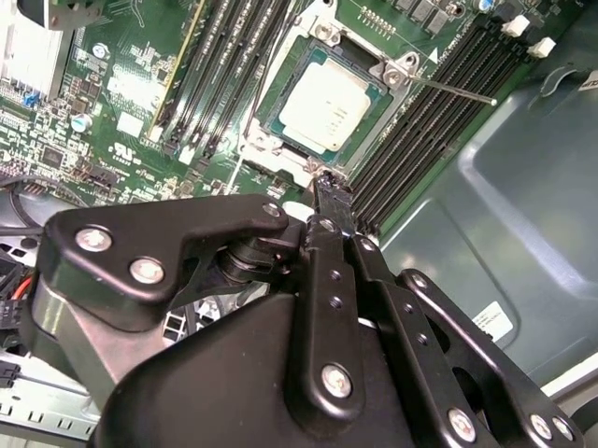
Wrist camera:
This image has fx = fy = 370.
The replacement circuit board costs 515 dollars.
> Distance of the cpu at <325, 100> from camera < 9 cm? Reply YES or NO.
NO.
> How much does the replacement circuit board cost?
The replacement circuit board costs 515 dollars.
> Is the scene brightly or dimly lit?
Brightly lit, with some glare
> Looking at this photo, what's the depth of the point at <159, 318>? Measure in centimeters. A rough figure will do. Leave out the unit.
7
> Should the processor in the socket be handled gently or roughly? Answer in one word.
Gently
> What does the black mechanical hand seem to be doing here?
Working on a computer's insides
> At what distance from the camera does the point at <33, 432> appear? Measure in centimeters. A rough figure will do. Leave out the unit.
25
